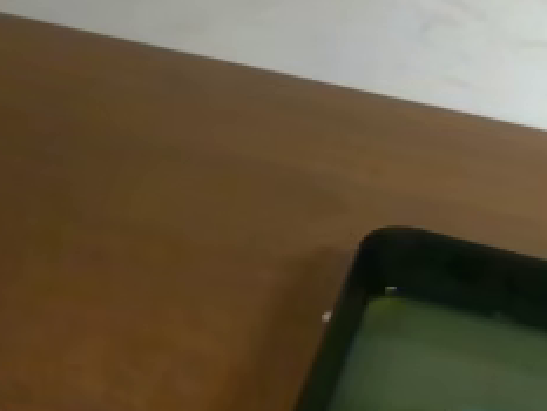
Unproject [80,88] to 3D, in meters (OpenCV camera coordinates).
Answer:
(-0.138, -0.087, 0.585)

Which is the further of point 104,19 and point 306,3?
point 104,19

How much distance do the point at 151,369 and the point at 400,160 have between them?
25.5cm

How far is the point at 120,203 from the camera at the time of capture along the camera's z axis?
0.458 m

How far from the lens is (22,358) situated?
1.138 ft

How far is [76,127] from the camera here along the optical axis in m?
0.533

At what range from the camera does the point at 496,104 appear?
1.984 ft

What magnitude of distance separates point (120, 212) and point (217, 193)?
58 mm

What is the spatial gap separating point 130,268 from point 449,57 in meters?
0.325

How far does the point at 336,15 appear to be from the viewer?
61.3 centimetres

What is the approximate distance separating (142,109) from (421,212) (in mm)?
220

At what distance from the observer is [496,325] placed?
1.233ft

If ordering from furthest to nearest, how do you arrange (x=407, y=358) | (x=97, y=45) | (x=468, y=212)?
1. (x=97, y=45)
2. (x=468, y=212)
3. (x=407, y=358)

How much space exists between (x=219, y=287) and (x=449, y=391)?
0.421 ft

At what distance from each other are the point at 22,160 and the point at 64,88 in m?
0.109

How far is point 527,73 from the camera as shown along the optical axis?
0.585 meters

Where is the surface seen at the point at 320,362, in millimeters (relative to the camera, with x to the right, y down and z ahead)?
(20, 62, 305)

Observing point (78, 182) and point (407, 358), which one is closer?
point (407, 358)

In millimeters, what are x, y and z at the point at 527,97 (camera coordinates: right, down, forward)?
(205, -88, 593)

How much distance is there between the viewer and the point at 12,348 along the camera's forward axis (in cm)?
35.1

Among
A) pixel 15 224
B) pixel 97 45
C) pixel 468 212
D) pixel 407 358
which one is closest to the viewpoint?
pixel 407 358

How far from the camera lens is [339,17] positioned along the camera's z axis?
0.613 metres

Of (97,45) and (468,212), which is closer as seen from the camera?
(468,212)
